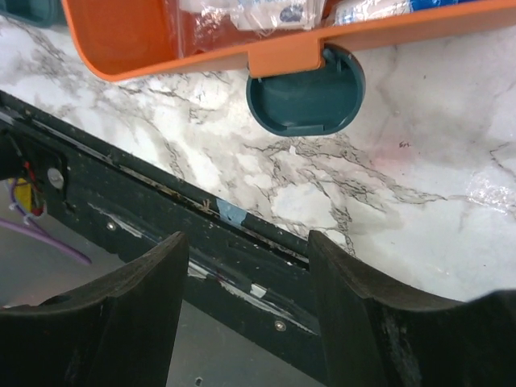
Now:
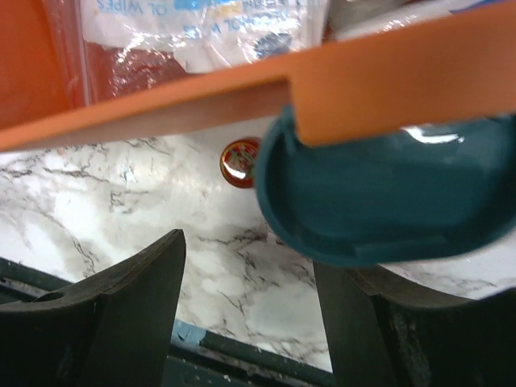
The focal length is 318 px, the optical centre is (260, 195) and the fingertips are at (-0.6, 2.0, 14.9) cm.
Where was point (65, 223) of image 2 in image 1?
[160, 128]
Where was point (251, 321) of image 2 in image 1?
[274, 207]
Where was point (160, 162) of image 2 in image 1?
[223, 89]
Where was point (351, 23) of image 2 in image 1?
out of view
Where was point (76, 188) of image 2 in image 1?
[168, 104]
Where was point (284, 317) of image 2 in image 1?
[296, 207]
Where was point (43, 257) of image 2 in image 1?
[146, 151]
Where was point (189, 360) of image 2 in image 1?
[233, 232]
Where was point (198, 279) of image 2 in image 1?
[242, 174]
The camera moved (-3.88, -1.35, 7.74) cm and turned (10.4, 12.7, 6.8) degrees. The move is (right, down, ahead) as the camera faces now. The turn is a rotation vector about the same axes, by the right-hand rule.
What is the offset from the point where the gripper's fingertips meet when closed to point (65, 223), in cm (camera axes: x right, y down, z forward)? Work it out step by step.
Same point in image 1: (160, 128)
Lens distortion: small
Without the rotation = (160, 128) rotated by (-10.4, -12.7, -6.8) degrees = (74, 201)
Shift in y = 201 - 223 = -22 px
Pixels from centre = 201 - 195 = 6 px
Depth = (focal length · move down - pixels from centre · move ahead) / shift = (318 · (-1.35) - 6 · 7.74) / (-22) = (-429.3 - 46.44) / (-22) = -475.74 / (-22) = 21.6 cm
Right of the camera ≈ -13.4 cm
Down from the camera ≈ 2.0 cm
From the fingertips = (right, down, depth) - fingertips = (-13.4, 2.0, 21.6) - (-0.6, 2.0, 14.9) = (-12.8, 0.0, 6.7) cm
Between the fingers? no
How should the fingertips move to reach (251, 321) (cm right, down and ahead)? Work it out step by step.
Same point in image 1: (274, 207)
Lens distortion: small
Without the rotation = (274, 207) rotated by (-10.4, -12.7, -6.8) degrees = (207, 269)
Shift in y = 269 - 321 = -52 px
Pixels from centre = 269 - 195 = 74 px
Depth = (focal length · move down - pixels from centre · move ahead) / shift = (318 · (-1.35) - 74 · 7.74) / (-52) = (-429.3 - 572.76) / (-52) = -1002.06 / (-52) = 19.3 cm
Right of the camera = (x - centre x) · depth / focal length = (251 - 260) · 19.3 / 318 = -0.5 cm
Down from the camera = (y - centre y) · depth / focal length = (321 - 195) · 19.3 / 318 = 7.6 cm
From the fingertips = (right, down, depth) - fingertips = (-0.5, 7.6, 19.3) - (-0.6, 2.0, 14.9) = (0.1, 5.6, 4.4) cm
Between the fingers? no
